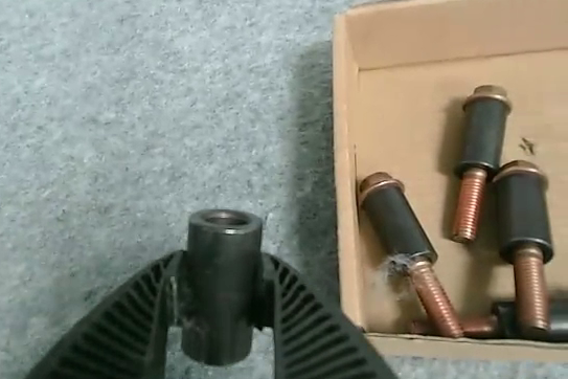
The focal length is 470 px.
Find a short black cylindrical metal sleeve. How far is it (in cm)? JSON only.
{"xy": [224, 240], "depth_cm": 11.8}
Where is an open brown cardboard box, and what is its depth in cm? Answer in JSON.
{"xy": [347, 165], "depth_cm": 18.3}
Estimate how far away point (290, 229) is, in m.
0.218
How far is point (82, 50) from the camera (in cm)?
32.5
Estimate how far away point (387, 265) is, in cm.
18.0
